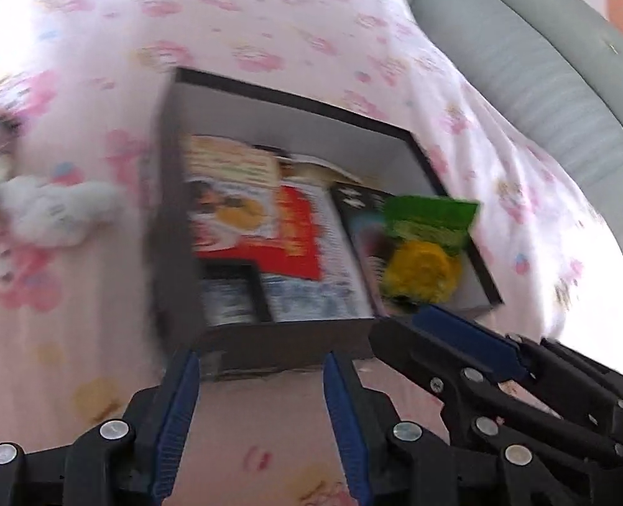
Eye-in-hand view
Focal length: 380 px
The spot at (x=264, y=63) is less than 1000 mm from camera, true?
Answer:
yes
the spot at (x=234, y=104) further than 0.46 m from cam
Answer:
no
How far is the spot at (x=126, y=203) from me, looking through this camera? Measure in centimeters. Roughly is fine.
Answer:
Approximately 30 cm.
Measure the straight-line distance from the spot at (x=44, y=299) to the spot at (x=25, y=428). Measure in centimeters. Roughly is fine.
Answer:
Roughly 9 cm.
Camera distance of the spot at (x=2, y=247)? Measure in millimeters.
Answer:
It's roughly 218 mm from the lens.
